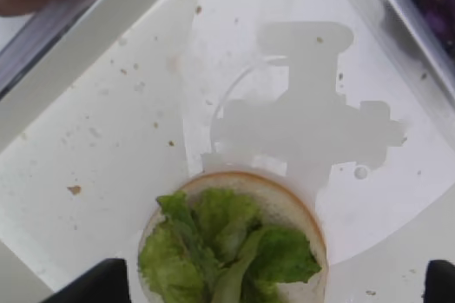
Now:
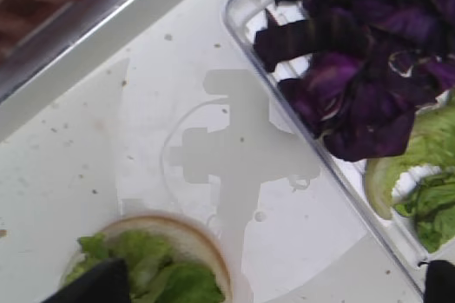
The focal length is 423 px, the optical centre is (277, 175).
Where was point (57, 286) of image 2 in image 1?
[138, 247]
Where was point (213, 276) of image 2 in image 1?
[307, 243]
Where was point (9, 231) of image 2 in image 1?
[83, 187]
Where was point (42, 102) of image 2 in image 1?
[108, 38]
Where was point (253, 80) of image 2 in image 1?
out of view
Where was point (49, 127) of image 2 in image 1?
[117, 67]
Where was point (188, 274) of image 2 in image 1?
[279, 239]
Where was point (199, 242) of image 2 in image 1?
[290, 202]
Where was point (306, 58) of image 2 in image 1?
out of view
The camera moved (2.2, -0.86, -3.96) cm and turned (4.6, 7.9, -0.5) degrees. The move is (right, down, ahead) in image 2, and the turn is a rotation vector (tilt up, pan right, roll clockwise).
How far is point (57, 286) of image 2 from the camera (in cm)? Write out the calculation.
In image 1: (138, 247)
Lens distortion: small
With the camera's turn undone = (138, 247) rotated by (-4.6, -7.9, 0.5) degrees = (66, 286)
Parallax in x = 66 - 57 = 9 px, too small to triangulate
Depth by eye ≈ 24.4 cm
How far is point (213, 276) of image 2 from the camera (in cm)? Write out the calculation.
In image 1: (307, 243)
Lens distortion: small
With the camera's turn undone = (307, 243) rotated by (-4.6, -7.9, 0.5) degrees = (248, 278)
Parallax in x = 248 - 213 = 35 px
Pixels from centre = 248 - 277 = -29 px
Depth = (focal length × move right - pixels from centre × move ahead) / parallax = (423 × 2.2 - (-29) × (-3.96)) / 35 = (930.6 - 114.84) / 35 = 815.76 / 35 = 23.3 cm
